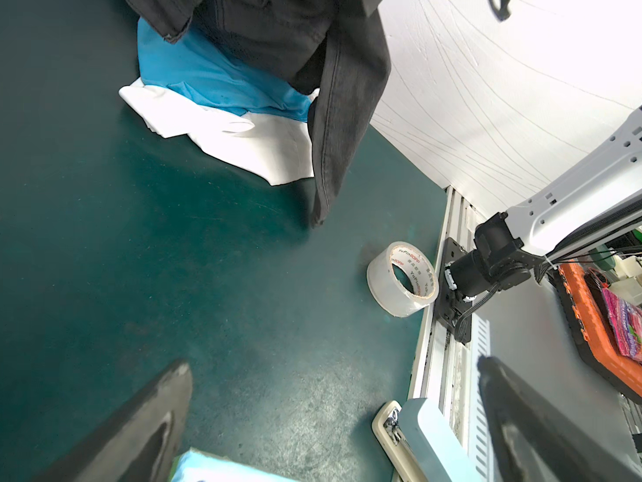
Query: Tell me whether the white cloth at (265, 144) is left or right of the end effector.
A) left
B) right
Result: A
Query: Project the fingertip-to-white cloth at (265, 144) vector onto the approach axis: how long is it?
A) 132.7 cm
B) 56.2 cm
C) 36.6 cm
D) 86.4 cm
Result: C
